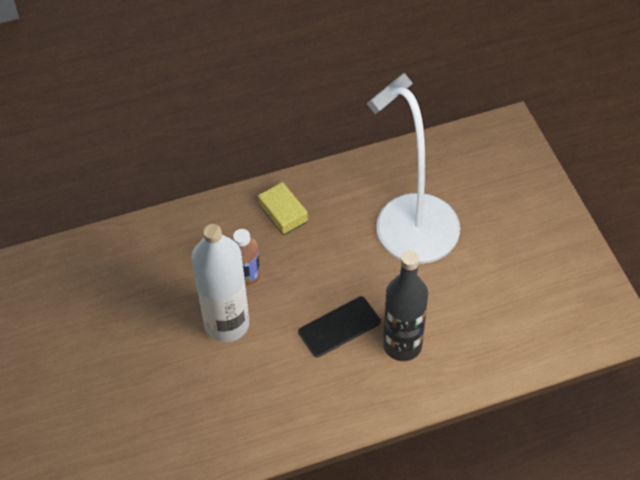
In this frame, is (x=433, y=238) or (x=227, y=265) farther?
(x=433, y=238)

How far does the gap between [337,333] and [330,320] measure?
0.032 metres

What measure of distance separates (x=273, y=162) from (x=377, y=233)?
40.66 inches

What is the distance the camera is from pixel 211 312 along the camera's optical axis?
2.215m

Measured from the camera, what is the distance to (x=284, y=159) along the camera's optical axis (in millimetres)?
3413

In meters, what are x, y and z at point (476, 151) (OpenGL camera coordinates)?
(0.334, 0.189, -2.554)

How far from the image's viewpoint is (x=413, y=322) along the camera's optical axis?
7.065 feet

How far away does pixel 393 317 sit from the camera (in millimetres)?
2152

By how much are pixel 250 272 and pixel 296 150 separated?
3.754ft

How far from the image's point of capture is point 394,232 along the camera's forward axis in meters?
2.416

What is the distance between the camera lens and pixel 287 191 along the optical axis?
2455 mm

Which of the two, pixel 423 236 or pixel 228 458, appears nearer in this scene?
pixel 228 458

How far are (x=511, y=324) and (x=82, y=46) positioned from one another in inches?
75.02

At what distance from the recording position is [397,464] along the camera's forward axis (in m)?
2.882

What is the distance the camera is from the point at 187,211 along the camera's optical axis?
247.6 cm

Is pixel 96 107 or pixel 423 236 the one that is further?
pixel 96 107

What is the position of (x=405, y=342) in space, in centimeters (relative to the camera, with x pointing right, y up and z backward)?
(15.8, -18.9, -220.9)
